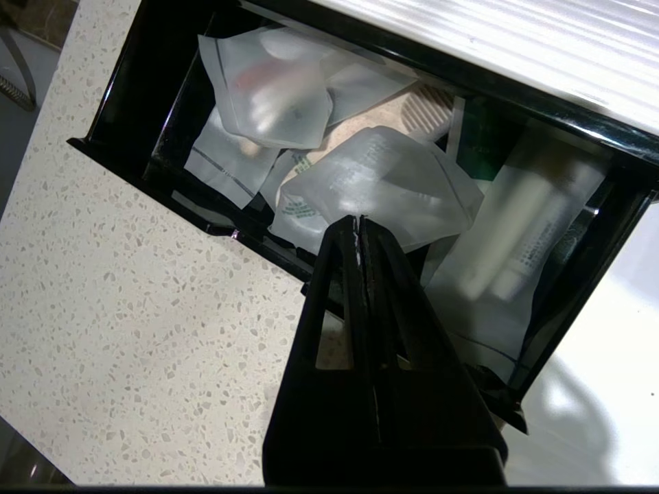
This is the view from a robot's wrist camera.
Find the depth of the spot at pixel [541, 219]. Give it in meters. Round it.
approximately 0.15 m

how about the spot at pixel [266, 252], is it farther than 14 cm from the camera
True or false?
true

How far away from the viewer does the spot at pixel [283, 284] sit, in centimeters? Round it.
approximately 22 cm

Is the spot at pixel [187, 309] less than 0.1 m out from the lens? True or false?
false

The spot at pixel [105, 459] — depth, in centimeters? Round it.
approximately 26 cm

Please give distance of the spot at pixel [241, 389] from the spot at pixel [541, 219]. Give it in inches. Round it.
approximately 6 in

